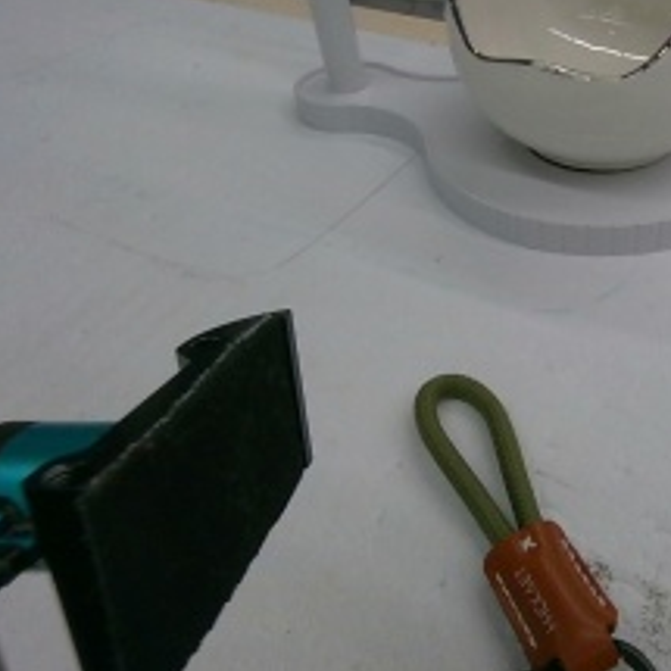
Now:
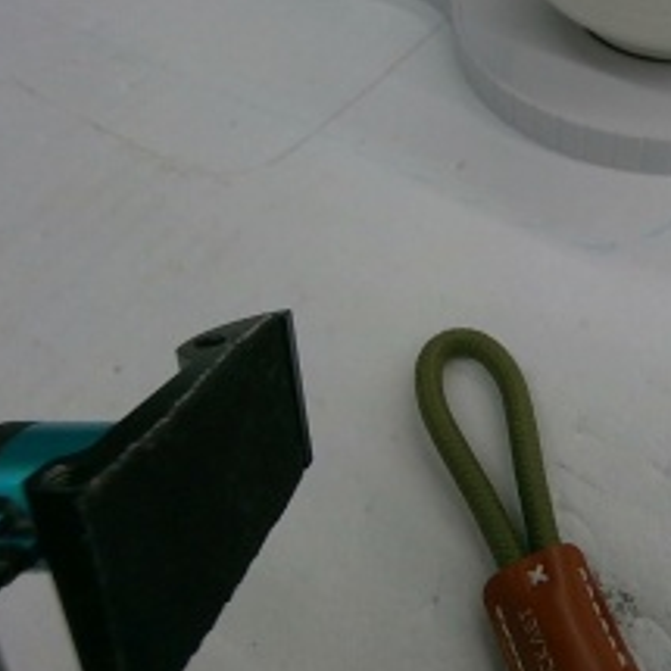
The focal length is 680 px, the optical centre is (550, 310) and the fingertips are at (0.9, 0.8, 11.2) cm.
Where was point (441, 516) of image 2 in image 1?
[443, 520]
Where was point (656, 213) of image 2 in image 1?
[600, 284]
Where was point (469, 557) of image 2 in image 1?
[469, 548]
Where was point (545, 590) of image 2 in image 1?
[534, 554]
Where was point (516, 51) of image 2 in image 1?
[479, 170]
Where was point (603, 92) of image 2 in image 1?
[551, 196]
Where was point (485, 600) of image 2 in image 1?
[485, 571]
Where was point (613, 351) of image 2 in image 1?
[574, 384]
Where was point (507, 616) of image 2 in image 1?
[505, 579]
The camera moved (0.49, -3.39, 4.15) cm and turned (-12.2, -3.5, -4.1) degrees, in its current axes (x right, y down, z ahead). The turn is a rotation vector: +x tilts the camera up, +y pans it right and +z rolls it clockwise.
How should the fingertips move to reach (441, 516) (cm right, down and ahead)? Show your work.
In image 1: (443, 520)
Lens distortion: small
Corrected for the turn = (443, 520) rotated by (12.2, 3.5, 4.1) degrees = (480, 362)
Shift in y = 362 - 516 = -154 px
Pixels from centre = 362 - 310 = 52 px
Depth = (focal length × move down - pixels from centre × move ahead) / shift = (680 × (-3.39) - 52 × 4.15) / (-154) = (-2305.2 - 215.8) / (-154) = -2521 / (-154) = 16.4 cm
Right of the camera = (x - centre x) × depth / focal length = (441 - 550) × 16.4 / 680 = -2.6 cm
Down from the camera = (y - centre y) × depth / focal length = (516 - 310) × 16.4 / 680 = 5.0 cm
Offset = (right, down, depth) - fingertips = (-2.6, 5.0, 16.4) - (0.9, 0.8, 11.2) = (-3.5, 4.2, 5.2) cm
If I closed now, would that point be between the fingertips? no
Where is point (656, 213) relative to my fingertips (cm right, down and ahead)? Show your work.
In image 1: (600, 284)
Lens distortion: small
Corrected for the turn = (600, 284) rotated by (12.2, 3.5, 4.1) degrees = (651, 140)
Shift in y = 140 - 213 = -73 px
Pixels from centre = 140 - 310 = -170 px
Depth = (focal length × move down - pixels from centre × move ahead) / shift = (680 × (-3.39) - (-170) × 4.15) / (-73) = (-2305.2 - (-705.5)) / (-73) = -1599.7 / (-73) = 21.9 cm
Right of the camera = (x - centre x) × depth / focal length = (656 - 550) × 21.9 / 680 = 3.4 cm
Down from the camera = (y - centre y) × depth / focal length = (213 - 310) × 21.9 / 680 = -3.1 cm
Offset = (right, down, depth) - fingertips = (3.4, -3.1, 21.9) - (0.9, 0.8, 11.2) = (2.5, -3.9, 10.7) cm
If I closed now, would that point be between the fingertips? no
